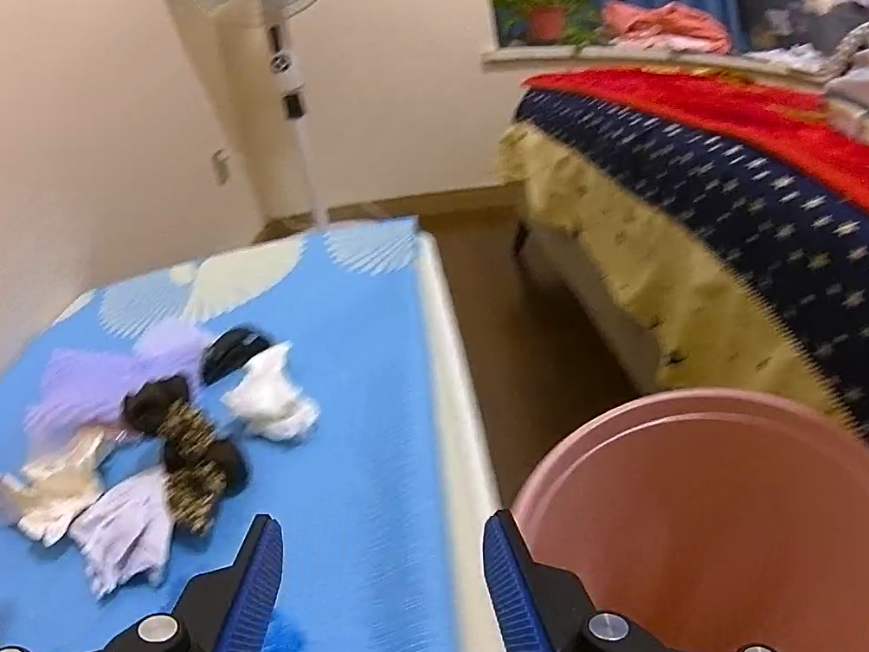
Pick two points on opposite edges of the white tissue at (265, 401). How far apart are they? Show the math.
Real size ≈ 4.4 cm
Edges: (235, 415), (297, 387)
Size in pixels = √((297 − 235)² + (415 − 387)²) = 68 px
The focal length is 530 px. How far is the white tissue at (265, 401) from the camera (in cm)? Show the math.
Distance from the camera = focal length × real size / size in pixels = 530 × 4.4 / 68 = 34.3 cm
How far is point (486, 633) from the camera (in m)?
0.197
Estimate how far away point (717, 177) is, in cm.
34.5
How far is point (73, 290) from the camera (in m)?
0.628
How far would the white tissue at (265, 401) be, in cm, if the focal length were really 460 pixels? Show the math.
Distance from the camera = focal length × real size / size in pixels = 460 × 4.4 / 68 = 29.8 cm
